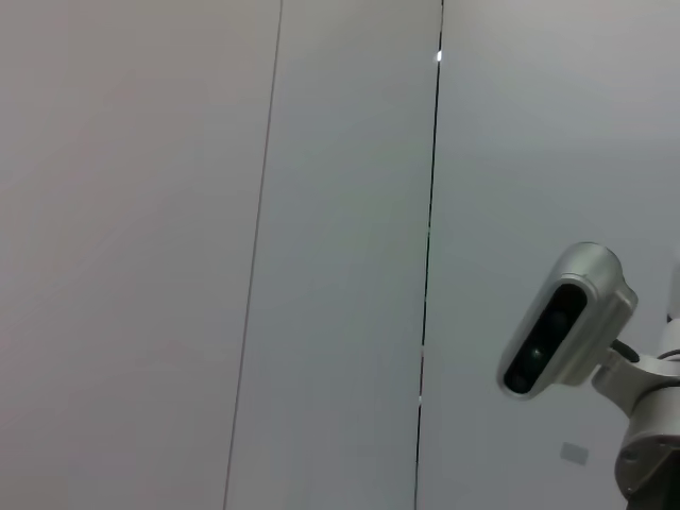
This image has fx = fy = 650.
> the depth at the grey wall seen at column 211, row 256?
~21.7 inches
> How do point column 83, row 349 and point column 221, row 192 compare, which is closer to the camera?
Point column 83, row 349
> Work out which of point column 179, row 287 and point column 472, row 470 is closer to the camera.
Point column 179, row 287
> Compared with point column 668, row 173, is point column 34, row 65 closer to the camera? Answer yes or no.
Yes
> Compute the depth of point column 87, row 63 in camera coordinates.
~17.9 inches
